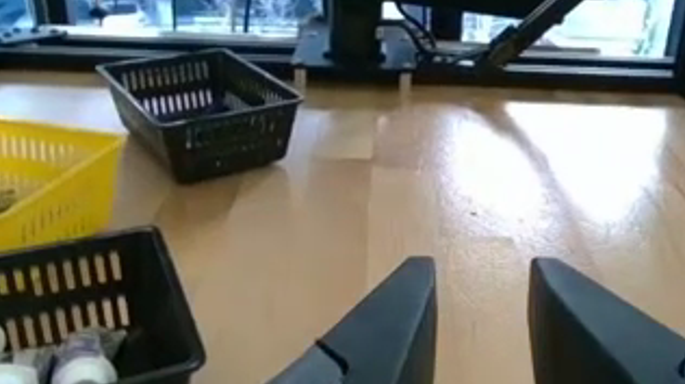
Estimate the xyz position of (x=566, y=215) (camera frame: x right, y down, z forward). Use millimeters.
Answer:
(156, 17, 476)

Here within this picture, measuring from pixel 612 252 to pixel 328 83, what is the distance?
37.3cm

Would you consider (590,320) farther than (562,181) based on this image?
No

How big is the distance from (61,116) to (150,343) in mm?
352

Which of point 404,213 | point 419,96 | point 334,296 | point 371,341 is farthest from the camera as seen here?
point 419,96

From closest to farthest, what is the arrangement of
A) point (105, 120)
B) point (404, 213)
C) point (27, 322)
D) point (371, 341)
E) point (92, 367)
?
point (371, 341) → point (92, 367) → point (27, 322) → point (404, 213) → point (105, 120)

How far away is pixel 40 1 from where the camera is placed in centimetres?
225.9

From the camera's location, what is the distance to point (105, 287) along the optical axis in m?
0.355

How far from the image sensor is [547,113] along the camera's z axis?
0.655m

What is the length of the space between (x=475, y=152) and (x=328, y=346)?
50.9 centimetres

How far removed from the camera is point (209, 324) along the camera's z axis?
37.5 centimetres

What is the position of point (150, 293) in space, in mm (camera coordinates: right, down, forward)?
(-91, 49, 350)

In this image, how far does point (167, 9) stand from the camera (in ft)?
9.124

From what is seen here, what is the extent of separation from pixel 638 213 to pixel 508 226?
9.9cm

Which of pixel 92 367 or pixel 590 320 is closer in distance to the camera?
pixel 590 320

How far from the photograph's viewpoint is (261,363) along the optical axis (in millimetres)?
349

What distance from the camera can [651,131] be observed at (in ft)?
2.026

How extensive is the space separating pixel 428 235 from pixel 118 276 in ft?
0.632

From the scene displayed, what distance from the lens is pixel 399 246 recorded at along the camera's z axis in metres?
0.442

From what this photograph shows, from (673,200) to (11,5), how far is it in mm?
3012

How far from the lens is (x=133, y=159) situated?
55.5 centimetres

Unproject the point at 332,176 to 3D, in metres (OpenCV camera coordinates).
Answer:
(-0.006, -0.012, 0.531)

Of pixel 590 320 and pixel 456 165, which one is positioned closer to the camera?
pixel 590 320
